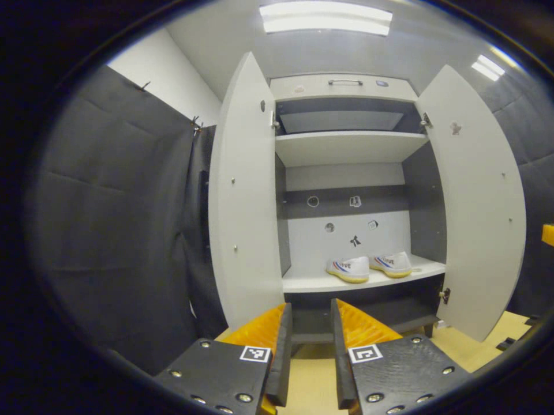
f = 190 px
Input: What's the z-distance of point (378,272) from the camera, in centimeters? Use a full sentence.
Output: The distance from the camera to point (378,272) is 47 cm.
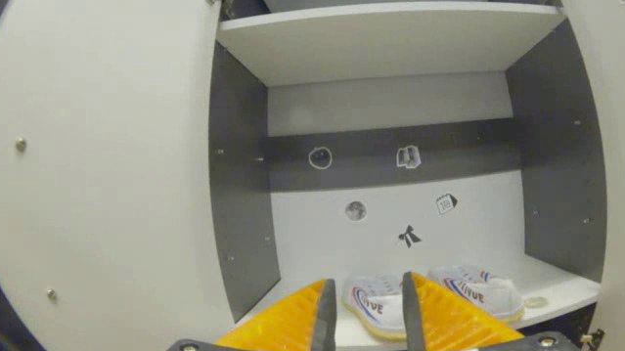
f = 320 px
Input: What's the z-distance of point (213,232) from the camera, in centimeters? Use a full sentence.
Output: The distance from the camera to point (213,232) is 37 cm.
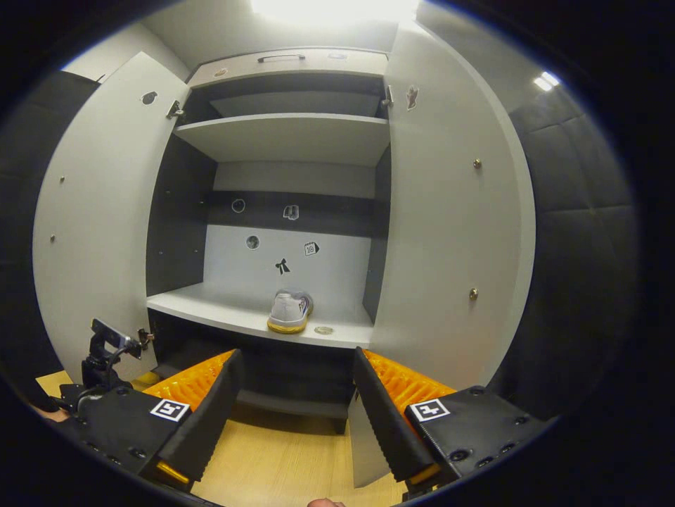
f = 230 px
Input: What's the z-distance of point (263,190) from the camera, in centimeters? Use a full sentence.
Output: The distance from the camera to point (263,190) is 60 cm.
